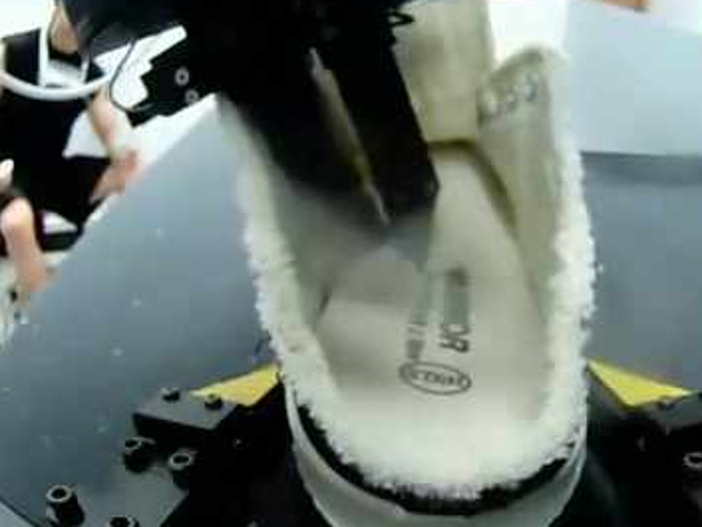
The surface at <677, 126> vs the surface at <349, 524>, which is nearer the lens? surface at <349, 524>
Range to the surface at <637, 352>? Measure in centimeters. 13
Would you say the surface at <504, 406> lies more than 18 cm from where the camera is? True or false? False
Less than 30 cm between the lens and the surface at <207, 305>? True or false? True
